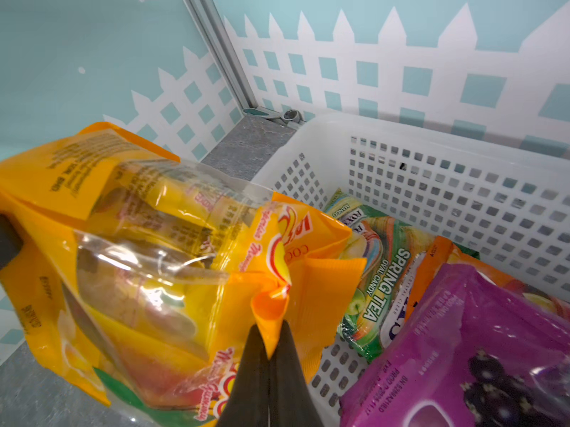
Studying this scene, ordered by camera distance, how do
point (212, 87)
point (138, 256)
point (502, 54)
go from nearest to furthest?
point (138, 256) < point (502, 54) < point (212, 87)

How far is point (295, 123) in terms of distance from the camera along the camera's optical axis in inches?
17.72

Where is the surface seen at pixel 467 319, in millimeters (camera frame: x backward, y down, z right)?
(-152, 58, 107)

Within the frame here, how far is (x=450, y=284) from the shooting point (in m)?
0.158

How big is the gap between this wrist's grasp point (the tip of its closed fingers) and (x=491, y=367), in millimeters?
134

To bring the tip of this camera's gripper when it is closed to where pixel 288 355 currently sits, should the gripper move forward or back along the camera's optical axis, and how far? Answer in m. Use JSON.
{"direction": "back", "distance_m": 0.023}

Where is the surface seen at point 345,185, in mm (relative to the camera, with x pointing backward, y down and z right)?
(-317, -34, 77)

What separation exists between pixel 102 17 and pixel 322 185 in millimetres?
393

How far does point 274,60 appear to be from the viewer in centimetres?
40.7

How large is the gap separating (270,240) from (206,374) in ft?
0.183

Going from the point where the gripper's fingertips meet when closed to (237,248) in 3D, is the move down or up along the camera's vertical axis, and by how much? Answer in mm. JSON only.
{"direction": "up", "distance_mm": 37}

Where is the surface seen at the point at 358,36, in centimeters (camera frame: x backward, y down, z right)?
(-28.7, -19.7, 8.6)

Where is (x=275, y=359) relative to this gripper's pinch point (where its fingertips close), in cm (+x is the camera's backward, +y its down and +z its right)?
(2.2, -0.7, 0.3)

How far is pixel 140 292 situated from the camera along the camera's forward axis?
0.081 m

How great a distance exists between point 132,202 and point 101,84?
1.337 feet

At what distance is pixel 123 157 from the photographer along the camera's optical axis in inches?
3.55

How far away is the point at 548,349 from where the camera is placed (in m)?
0.138

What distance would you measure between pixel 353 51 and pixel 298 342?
1.062 feet

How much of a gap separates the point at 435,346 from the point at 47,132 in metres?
0.521

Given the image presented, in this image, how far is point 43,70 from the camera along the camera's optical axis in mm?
304

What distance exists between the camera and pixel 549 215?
19.0cm

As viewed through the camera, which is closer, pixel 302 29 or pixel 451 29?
pixel 451 29

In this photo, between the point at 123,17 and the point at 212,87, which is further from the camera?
the point at 212,87

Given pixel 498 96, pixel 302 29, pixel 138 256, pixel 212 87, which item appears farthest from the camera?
pixel 212 87

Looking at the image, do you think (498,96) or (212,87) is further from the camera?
(212,87)

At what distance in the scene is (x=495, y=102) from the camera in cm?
24.8

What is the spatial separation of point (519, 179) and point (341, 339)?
7.60 inches
